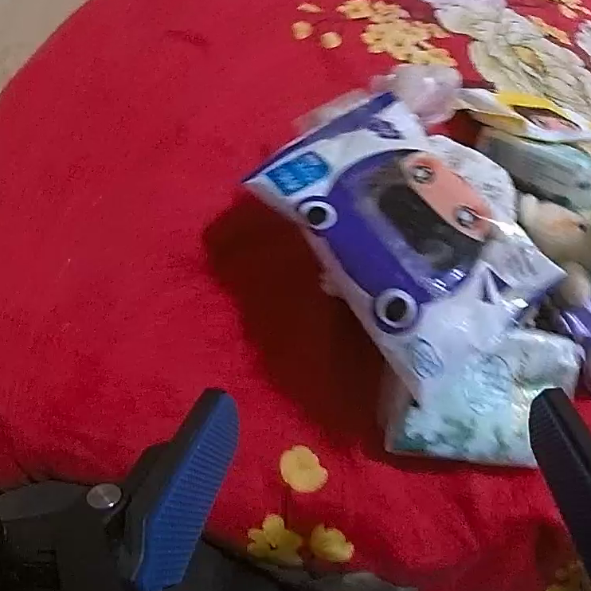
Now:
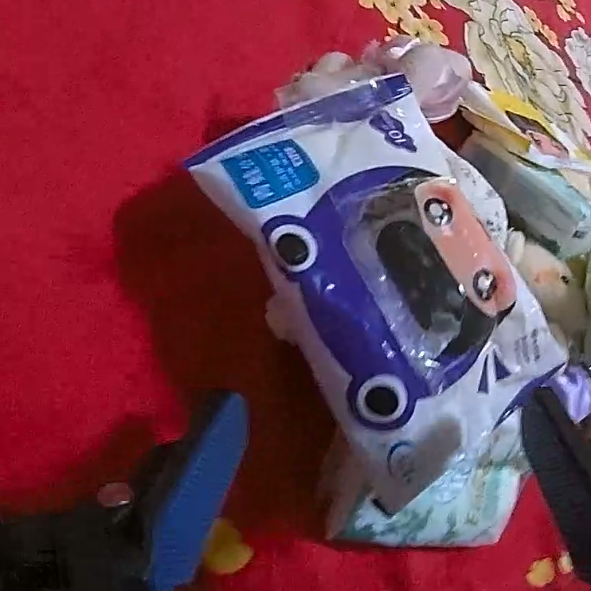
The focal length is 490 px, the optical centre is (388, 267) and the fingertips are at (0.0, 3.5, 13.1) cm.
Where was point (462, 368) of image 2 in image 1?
[461, 281]
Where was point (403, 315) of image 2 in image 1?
[404, 246]
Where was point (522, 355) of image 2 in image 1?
[517, 271]
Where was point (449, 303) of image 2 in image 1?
[438, 233]
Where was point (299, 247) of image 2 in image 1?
[321, 213]
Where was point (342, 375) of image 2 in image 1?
[365, 296]
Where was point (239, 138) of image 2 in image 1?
[277, 158]
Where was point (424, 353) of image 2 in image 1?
[425, 272]
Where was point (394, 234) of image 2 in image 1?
[390, 194]
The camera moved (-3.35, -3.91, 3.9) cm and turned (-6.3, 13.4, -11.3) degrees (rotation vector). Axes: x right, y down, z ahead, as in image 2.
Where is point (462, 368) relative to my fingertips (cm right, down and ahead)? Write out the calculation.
Same point in image 1: (461, 281)
Lens distortion: small
With the camera's turn undone = (461, 281) rotated by (6.3, -13.4, 11.3) degrees = (348, 230)
Disparity in y = 230 - 368 = -138 px
Pixels from centre = 230 - 267 = -37 px
Depth = (focal length * move down - pixels from centre * move ahead) / disparity = (490 * (-3.91) - (-37) * 3.9) / (-138) = (-1915.9 - (-144.3)) / (-138) = -1771.6 / (-138) = 12.8 cm
Right of the camera = (x - centre x) * depth / focal length = (462 - 388) * 12.8 / 490 = 1.9 cm
Down from the camera = (y - centre y) * depth / focal length = (368 - 267) * 12.8 / 490 = 2.6 cm
From the fingertips = (right, down, depth) - fingertips = (1.9, 2.6, 12.8) - (0.0, 3.5, 13.1) = (1.9, -0.9, -0.3) cm
Between the fingers? maybe
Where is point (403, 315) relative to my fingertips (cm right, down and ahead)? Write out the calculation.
Same point in image 1: (404, 246)
Lens distortion: small
With the camera's turn undone = (404, 246) rotated by (6.3, -13.4, 11.3) degrees = (298, 183)
Disparity in y = 183 - 315 = -132 px
Pixels from centre = 183 - 267 = -84 px
Depth = (focal length * move down - pixels from centre * move ahead) / disparity = (490 * (-3.91) - (-84) * 3.9) / (-132) = (-1915.9 - (-327.6)) / (-132) = -1588.3 / (-132) = 12.0 cm
Right of the camera = (x - centre x) * depth / focal length = (403 - 388) * 12.0 / 490 = 0.4 cm
Down from the camera = (y - centre y) * depth / focal length = (315 - 267) * 12.0 / 490 = 1.2 cm
From the fingertips = (right, down, depth) - fingertips = (0.4, 1.2, 12.0) - (0.0, 3.5, 13.1) = (0.4, -2.3, -1.1) cm
Between the fingers? no
